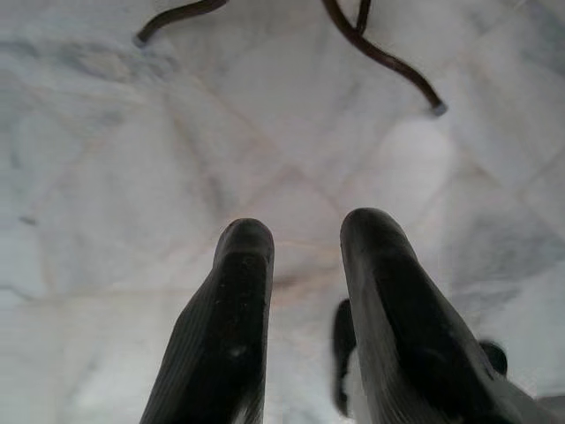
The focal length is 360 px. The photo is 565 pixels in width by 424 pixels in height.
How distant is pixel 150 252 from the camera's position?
67.5 centimetres

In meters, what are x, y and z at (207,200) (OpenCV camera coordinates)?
(-0.150, -0.023, 0.688)

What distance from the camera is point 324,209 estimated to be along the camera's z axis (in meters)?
0.684

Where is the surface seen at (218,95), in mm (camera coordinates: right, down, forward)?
(-138, -240, 738)

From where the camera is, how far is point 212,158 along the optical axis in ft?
2.308

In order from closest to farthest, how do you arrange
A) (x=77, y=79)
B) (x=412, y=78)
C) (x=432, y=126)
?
(x=412, y=78) → (x=432, y=126) → (x=77, y=79)

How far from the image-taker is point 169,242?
677 millimetres

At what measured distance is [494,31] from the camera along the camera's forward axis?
2.737ft

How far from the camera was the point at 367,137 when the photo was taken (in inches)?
27.83

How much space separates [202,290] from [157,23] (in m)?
0.781

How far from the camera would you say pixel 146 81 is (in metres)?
0.760

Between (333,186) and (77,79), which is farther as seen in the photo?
(77,79)

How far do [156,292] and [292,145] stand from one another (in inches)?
14.96

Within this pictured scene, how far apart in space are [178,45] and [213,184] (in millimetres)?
329

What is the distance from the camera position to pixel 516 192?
2.287 feet

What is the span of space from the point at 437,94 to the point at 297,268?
1.403 ft

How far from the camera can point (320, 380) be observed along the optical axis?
25.03 inches

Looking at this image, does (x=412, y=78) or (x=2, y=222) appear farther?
(x=2, y=222)

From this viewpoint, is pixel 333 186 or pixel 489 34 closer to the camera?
pixel 333 186

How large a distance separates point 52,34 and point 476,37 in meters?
0.986

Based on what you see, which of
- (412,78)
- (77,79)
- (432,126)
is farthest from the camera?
(77,79)

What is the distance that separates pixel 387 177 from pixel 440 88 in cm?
23.9

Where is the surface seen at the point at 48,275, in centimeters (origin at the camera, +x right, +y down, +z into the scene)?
(-45.3, 12.0, 68.0)
